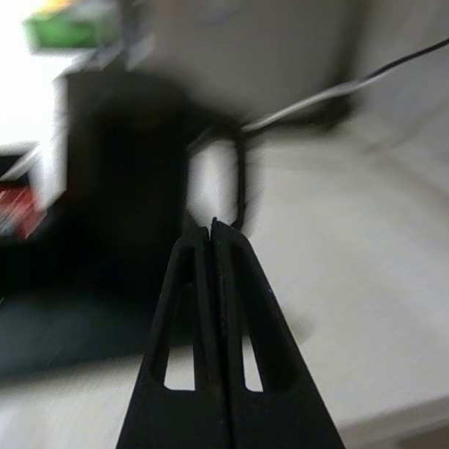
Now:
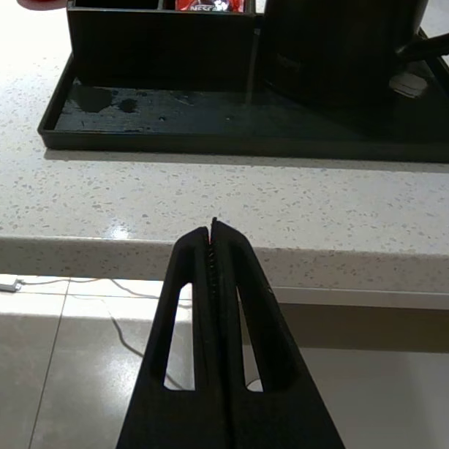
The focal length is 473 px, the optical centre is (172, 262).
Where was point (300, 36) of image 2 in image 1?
[90, 242]
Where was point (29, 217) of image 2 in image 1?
out of view
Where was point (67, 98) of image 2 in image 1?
out of view
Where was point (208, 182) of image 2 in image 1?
[26, 422]
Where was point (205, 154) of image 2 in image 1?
[18, 385]
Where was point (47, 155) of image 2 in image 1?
out of view
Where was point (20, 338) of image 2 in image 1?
out of view
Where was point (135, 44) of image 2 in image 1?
out of view
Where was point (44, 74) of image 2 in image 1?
out of view
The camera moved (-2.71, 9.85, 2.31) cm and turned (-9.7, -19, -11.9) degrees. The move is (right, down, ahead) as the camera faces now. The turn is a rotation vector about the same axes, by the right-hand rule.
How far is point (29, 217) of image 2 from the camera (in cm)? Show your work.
Same point in image 1: out of view, so can't triangulate
Depth ≈ 32.0 cm
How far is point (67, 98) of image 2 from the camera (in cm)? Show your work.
Same point in image 1: out of view, so can't triangulate
Depth ≈ 40.2 cm
